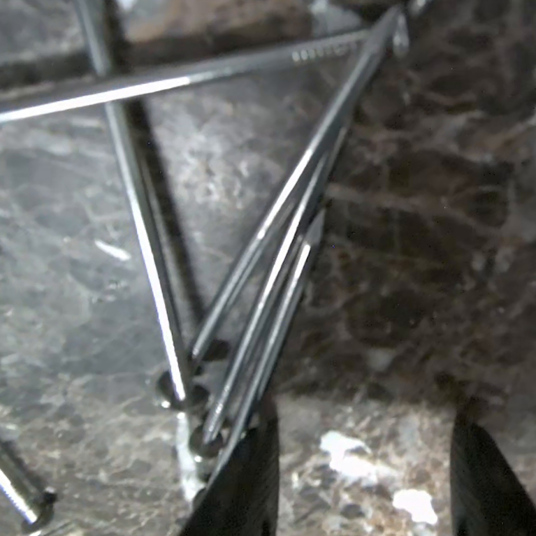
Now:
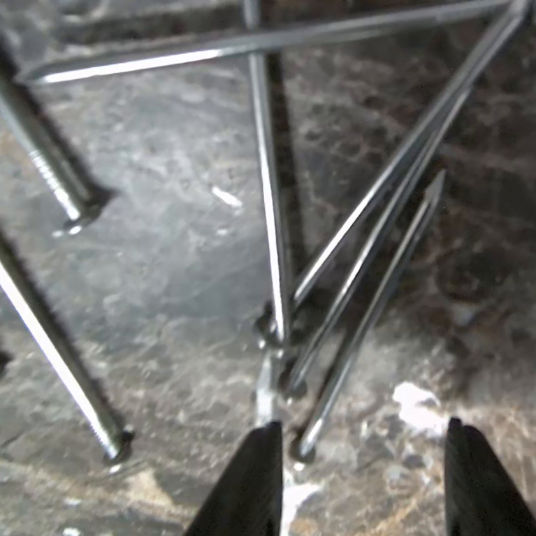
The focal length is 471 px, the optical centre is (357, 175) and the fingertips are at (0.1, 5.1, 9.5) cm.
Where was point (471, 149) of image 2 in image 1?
[363, 190]
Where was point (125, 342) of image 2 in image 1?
[31, 403]
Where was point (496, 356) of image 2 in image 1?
[422, 400]
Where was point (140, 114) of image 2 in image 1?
[7, 169]
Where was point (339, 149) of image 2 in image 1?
[223, 195]
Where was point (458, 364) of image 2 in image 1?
[383, 411]
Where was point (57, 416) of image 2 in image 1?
out of view
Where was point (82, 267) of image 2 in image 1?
out of view
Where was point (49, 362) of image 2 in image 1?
out of view
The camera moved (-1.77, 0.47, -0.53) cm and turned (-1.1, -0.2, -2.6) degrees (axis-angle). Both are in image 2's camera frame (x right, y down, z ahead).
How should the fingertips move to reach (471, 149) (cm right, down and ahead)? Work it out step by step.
Match in image 1: (363, 190)
Lens distortion: small
Without the rotation = (363, 190) rotated by (1.1, 0.2, 2.6) degrees = (364, 181)
Parallax in x = 364 - 471 = -107 px
Pixels from centre = 364 - 357 = 7 px
Depth = (focal length * move right - pixels from centre * move ahead) / parallax = (471 * (-1.77) - 7 * (-0.53)) / (-107) = (-833.67 - (-3.71)) / (-107) = -829.96 / (-107) = 7.8 cm
Right of the camera = (x - centre x) * depth / focal length = (471 - 357) * 7.8 / 471 = 1.9 cm
Down from the camera = (y - centre y) * depth / focal length = (149 - 175) * 7.8 / 471 = -0.4 cm
From the fingertips = (right, down, depth) - fingertips = (1.9, -0.4, 7.8) - (0.1, 5.1, 9.5) = (1.8, -5.5, -1.7) cm
Between the fingers? no
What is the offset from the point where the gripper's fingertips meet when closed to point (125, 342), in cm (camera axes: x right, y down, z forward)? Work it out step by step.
Match in image 1: (31, 403)
Lens distortion: small
Without the rotation = (31, 403) rotated by (1.1, 0.2, 2.6) degrees = (27, 377)
Parallax in x = 27 - 125 = -98 px
Pixels from centre = 27 - 357 = -330 px
Depth = (focal length * move right - pixels from centre * move ahead) / parallax = (471 * (-1.77) - (-330) * (-0.53)) / (-98) = (-833.67 - 174.9) / (-98) = -1008.57 / (-98) = 10.3 cm
Right of the camera ≈ -5.1 cm
Down from the camera ≈ 3.4 cm
From the fingertips = (right, down, depth) - fingertips = (-5.1, 3.4, 10.3) - (0.1, 5.1, 9.5) = (-5.2, -1.7, 0.8) cm
Between the fingers? no
